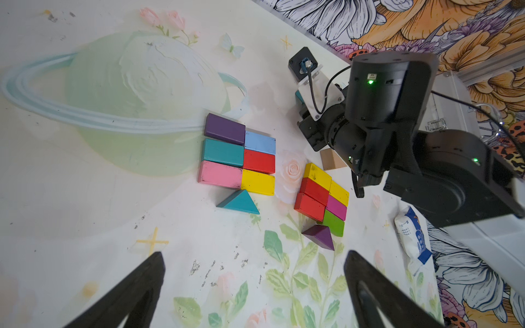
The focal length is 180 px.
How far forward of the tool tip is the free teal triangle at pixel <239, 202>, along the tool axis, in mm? Close to 136 millimeters.
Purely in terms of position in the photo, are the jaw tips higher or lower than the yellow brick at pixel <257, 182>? In the photo, the jaw tips appear lower than the yellow brick at pixel <257, 182>.
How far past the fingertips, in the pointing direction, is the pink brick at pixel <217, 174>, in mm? Looks like 157 millimeters.
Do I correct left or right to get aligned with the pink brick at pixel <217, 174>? Left, no doubt.
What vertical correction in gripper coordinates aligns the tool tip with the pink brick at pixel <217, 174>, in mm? The TCP, moving up or down in the gripper's own frame to center on the pink brick at pixel <217, 174>, needs to go 46 millimeters down.
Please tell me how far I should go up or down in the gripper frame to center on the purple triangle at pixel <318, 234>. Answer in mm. The gripper's vertical error to the purple triangle at pixel <318, 234>, expressed in its own frame, is 160 millimeters down.
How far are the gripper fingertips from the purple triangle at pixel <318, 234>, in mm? Close to 251 millimeters.
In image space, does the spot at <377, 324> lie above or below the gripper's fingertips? In the picture, the spot at <377, 324> is below the gripper's fingertips.
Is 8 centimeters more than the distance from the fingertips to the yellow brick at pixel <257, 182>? No.
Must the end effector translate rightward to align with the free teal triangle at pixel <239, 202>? No.
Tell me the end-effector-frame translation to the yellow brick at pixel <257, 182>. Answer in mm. Measured from the fingertips in the gripper's frame, the yellow brick at pixel <257, 182> lies 2 millimeters to the right, 72 millimeters down and 178 millimeters forward.
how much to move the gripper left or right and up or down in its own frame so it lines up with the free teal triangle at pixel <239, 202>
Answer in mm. Move 23 millimeters to the left and 73 millimeters down.
